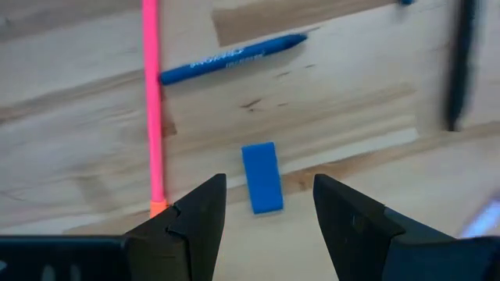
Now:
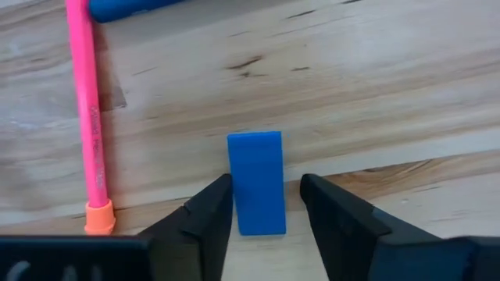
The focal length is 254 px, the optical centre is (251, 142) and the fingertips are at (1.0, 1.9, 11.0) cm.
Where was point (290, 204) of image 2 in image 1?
[284, 190]
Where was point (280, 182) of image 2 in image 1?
[277, 175]
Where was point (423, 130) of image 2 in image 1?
[363, 134]
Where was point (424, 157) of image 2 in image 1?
[366, 150]
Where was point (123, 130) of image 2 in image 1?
[175, 149]
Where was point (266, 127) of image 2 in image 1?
[265, 140]
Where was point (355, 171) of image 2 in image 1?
[323, 163]
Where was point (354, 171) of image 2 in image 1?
[322, 163]
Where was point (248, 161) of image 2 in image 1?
[256, 163]
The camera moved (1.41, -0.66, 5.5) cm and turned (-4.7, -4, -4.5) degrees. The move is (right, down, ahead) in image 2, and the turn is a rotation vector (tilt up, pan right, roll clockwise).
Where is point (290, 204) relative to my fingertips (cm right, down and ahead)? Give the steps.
Same point in image 1: (284, 190)
Lens distortion: small
Corrected for the turn = (284, 190) rotated by (4.7, 4, 4.5) degrees = (299, 172)
Disparity in y = 172 − 204 = -32 px
Pixels from centre = 172 − 142 = 30 px
Depth = (focal length × move down − pixels from centre × move ahead) ÷ disparity = (254 × (-0.66) − 30 × 5.5) ÷ (-32) = (-167.64 − 165) ÷ (-32) = -332.64 ÷ (-32) = 10.4 cm
Right of the camera = (x − centre x) × depth ÷ focal length = (290 − 251) × 10.4 ÷ 254 = 1.6 cm
Down from the camera = (y − centre y) × depth ÷ focal length = (204 − 142) × 10.4 ÷ 254 = 2.5 cm
Offset = (right, down, depth) − fingertips = (1.6, 2.5, 10.4) − (1.0, 1.9, 11.0) = (0.6, 0.6, -0.6) cm
Between the fingers? yes
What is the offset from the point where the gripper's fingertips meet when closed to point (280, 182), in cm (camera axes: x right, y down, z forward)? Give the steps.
Same point in image 1: (277, 175)
Lens distortion: small
Corrected for the turn = (277, 175) rotated by (4.7, 4, 4.5) degrees = (293, 157)
Disparity in y = 157 − 182 = -25 px
Pixels from centre = 157 − 142 = 15 px
Depth = (focal length × move down − pixels from centre × move ahead) ÷ disparity = (254 × (-0.66) − 15 × 5.5) ÷ (-25) = (-167.64 − 82.5) ÷ (-25) = -250.14 ÷ (-25) = 10.0 cm
Right of the camera = (x − centre x) × depth ÷ focal length = (280 − 251) × 10.0 ÷ 254 = 1.1 cm
Down from the camera = (y − centre y) × depth ÷ focal length = (182 − 142) × 10.0 ÷ 254 = 1.6 cm
Offset = (right, down, depth) − fingertips = (1.1, 1.6, 10.0) − (1.0, 1.9, 11.0) = (0.1, -0.3, -1.0) cm
Between the fingers? yes
